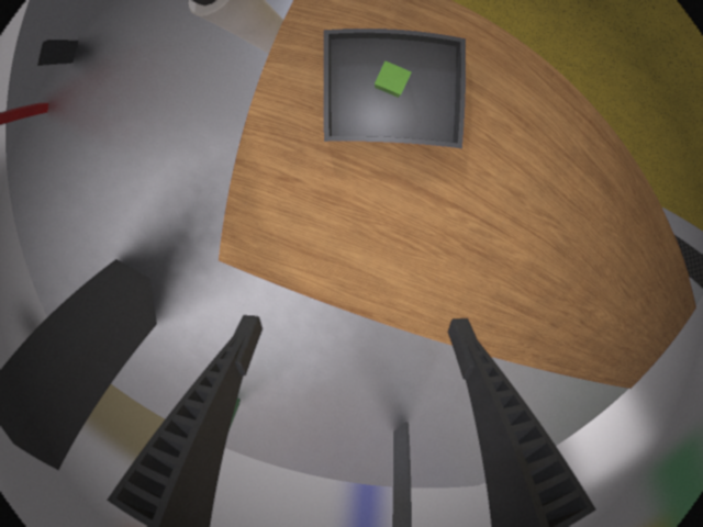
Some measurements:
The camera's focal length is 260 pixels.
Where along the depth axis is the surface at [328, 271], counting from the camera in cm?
42.5 centimeters

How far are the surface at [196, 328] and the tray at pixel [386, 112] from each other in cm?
182.0 centimeters

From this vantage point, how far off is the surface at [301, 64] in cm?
27.1 centimeters

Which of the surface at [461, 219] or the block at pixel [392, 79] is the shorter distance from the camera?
the block at pixel [392, 79]

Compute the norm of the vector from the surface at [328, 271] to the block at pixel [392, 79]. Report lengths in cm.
30.0 centimeters

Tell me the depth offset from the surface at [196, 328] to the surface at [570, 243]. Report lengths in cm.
-120.5 centimeters

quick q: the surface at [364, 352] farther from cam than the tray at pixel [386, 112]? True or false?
true

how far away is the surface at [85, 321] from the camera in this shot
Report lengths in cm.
88.9 centimeters

